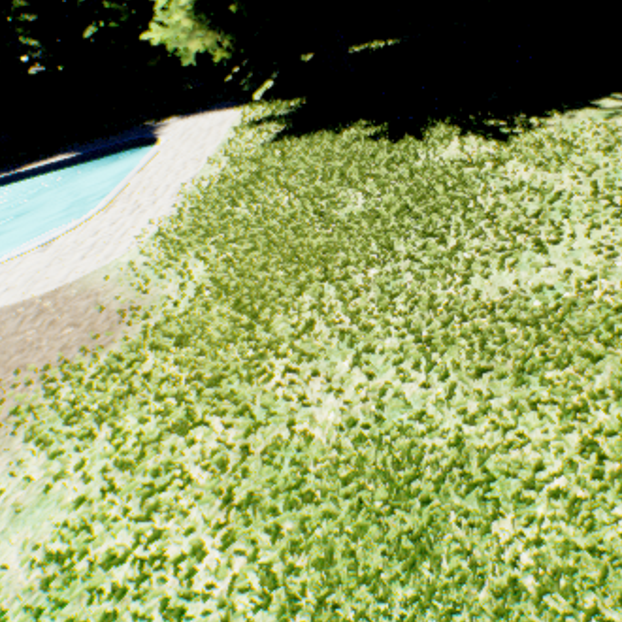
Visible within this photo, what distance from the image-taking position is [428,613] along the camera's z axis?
15.6 ft

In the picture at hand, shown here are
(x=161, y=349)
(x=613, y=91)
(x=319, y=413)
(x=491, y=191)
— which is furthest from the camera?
(x=613, y=91)

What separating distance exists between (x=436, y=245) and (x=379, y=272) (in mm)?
977

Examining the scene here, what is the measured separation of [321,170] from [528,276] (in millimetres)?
7073

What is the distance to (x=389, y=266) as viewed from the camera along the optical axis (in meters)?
9.03

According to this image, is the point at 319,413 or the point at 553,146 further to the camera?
the point at 553,146

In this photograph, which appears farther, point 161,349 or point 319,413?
point 161,349

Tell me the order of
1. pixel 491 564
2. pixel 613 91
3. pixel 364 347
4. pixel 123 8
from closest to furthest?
pixel 491 564 → pixel 364 347 → pixel 613 91 → pixel 123 8

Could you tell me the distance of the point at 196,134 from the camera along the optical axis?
21.0 meters

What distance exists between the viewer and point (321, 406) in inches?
275

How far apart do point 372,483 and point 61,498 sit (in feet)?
11.6

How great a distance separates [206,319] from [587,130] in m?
7.72

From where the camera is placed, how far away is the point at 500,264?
7885mm

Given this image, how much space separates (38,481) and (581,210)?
7.75m

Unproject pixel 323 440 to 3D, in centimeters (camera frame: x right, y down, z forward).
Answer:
(17, 128, 661)

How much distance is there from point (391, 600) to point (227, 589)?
4.90 feet

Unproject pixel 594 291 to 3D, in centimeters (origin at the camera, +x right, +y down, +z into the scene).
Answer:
(339, -23, 684)

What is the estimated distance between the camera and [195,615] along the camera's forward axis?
219 inches

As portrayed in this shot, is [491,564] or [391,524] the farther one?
[391,524]

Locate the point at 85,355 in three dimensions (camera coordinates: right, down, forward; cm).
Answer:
(-331, 56, 1005)

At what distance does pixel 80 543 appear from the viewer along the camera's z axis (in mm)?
6699

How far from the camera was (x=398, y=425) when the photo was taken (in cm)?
626

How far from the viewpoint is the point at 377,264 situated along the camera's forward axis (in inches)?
360
